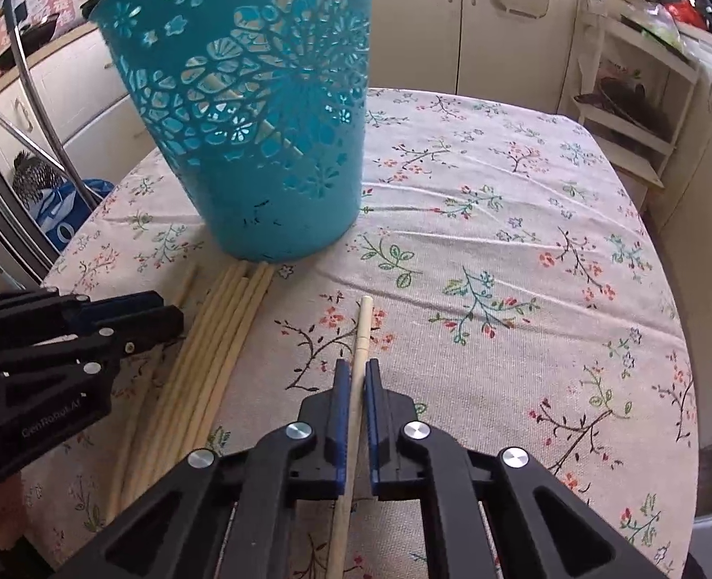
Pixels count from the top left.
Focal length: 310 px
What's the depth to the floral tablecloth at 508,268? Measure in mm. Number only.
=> 156
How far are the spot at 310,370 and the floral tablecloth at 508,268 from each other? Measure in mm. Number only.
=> 115
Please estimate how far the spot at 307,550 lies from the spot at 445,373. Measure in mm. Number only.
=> 93
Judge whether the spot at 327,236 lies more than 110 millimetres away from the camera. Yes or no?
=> Yes.
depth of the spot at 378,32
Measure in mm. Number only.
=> 822
